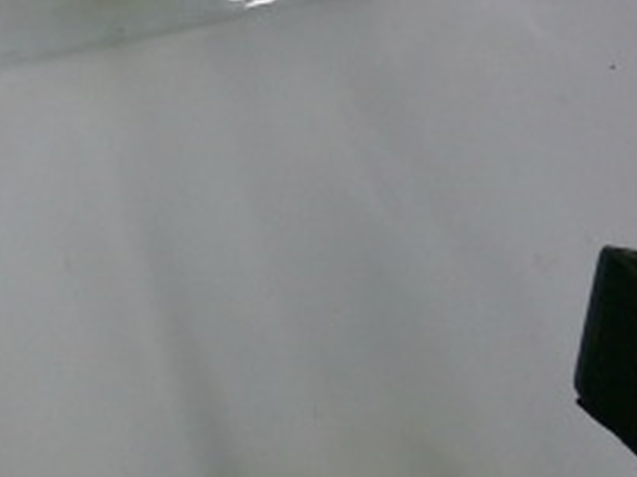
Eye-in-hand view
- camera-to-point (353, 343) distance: 228 mm
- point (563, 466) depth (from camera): 238 mm
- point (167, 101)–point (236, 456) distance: 119 mm
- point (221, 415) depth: 211 mm
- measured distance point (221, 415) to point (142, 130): 98 mm
